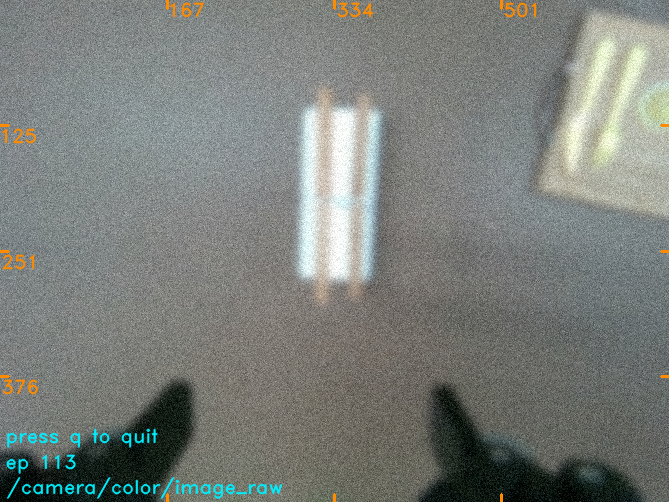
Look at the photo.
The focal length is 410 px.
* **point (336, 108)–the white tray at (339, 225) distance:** 16cm
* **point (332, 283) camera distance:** 60cm
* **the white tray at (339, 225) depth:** 53cm
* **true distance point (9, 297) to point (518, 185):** 77cm
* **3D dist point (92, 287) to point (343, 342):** 38cm
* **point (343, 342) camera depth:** 61cm
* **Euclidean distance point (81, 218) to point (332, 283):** 38cm
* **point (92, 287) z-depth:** 60cm
